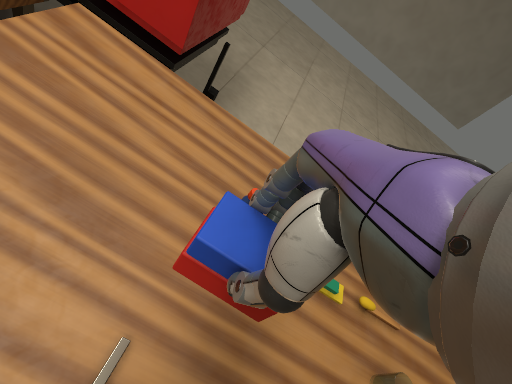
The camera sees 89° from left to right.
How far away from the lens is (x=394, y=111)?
14.075ft

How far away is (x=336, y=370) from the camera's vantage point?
0.561 m

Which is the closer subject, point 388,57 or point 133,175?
point 133,175

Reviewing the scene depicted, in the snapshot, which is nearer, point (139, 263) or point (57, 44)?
point (139, 263)

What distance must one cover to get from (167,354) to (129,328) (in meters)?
0.074

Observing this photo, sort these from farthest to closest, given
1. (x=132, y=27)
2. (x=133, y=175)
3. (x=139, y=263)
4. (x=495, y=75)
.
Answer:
1. (x=495, y=75)
2. (x=132, y=27)
3. (x=133, y=175)
4. (x=139, y=263)

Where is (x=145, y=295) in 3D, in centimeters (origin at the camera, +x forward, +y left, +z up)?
(45.2, 19.1, -17.9)

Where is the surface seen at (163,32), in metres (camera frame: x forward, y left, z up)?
(1.011, 0.357, 0.615)

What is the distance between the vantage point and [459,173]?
0.204ft

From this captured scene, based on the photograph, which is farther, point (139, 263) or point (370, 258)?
point (139, 263)

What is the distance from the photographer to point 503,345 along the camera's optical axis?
36 millimetres

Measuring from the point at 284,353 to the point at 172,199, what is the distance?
392mm

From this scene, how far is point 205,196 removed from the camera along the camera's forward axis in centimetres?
62.1

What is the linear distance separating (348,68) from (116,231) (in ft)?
15.153

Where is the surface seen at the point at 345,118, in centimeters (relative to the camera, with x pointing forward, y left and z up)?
(314.8, -107.6, 88.3)

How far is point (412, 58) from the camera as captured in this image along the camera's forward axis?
5.425 meters

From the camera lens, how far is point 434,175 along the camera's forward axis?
62mm

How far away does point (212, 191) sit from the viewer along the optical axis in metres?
0.639

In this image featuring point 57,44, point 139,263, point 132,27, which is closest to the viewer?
point 139,263

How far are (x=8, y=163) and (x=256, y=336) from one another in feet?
1.783

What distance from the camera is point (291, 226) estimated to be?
0.310 feet

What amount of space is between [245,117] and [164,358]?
193.3 cm

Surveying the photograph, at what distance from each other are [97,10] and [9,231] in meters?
1.096
